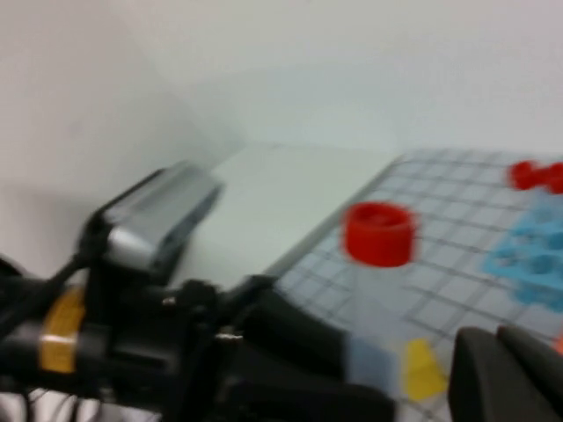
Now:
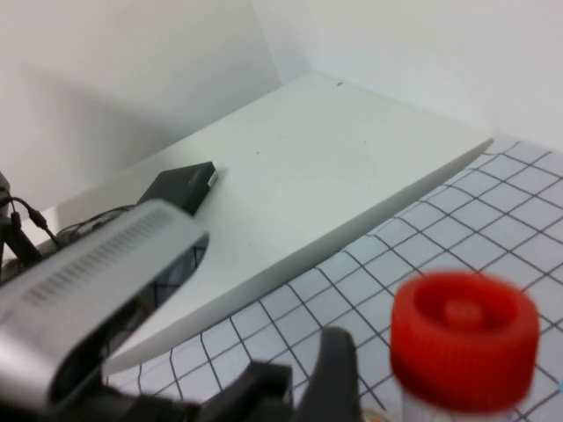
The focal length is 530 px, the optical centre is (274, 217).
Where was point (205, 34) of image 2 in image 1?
[153, 129]
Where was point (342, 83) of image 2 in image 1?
[278, 145]
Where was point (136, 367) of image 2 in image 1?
hidden
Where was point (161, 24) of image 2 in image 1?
[114, 125]
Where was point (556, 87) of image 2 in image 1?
[432, 100]
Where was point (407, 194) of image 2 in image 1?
[346, 207]
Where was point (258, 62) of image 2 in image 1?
[202, 146]
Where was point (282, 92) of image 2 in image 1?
[229, 163]
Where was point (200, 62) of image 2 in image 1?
[152, 153]
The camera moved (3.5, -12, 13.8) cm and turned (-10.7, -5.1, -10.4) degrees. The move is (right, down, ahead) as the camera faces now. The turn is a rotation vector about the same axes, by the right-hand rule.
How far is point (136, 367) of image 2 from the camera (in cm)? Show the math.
Same point in image 1: hidden, so can't triangulate
Depth by eye ≈ 61.9 cm
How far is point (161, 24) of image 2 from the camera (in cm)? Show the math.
Same point in image 1: (114, 125)
Lens distortion: small
Corrected for the turn = (114, 125) rotated by (10.7, 5.1, 10.4) degrees = (186, -3)
Shift in y = -3 − 24 = -27 px
Pixels from centre = -3 − 217 = -220 px
Depth = (focal length × move down − pixels from centre × move ahead) / shift = (530 × (-12) − (-220) × 13.8) / (-27) = (-6360 − (-3036)) / (-27) = -3324 / (-27) = 123.1 cm
